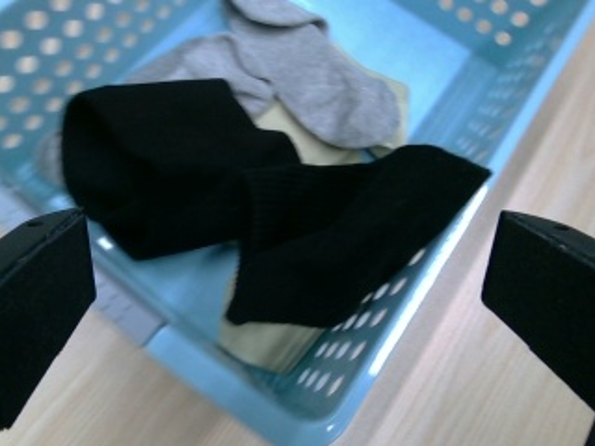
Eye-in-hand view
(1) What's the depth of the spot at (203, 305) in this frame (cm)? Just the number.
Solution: 21.2
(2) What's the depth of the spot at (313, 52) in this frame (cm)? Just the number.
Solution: 25.3
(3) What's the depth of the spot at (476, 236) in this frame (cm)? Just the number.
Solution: 25.7
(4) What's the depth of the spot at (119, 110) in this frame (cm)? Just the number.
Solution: 18.0
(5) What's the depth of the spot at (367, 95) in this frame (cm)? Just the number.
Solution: 23.5
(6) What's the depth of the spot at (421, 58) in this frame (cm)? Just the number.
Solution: 29.3
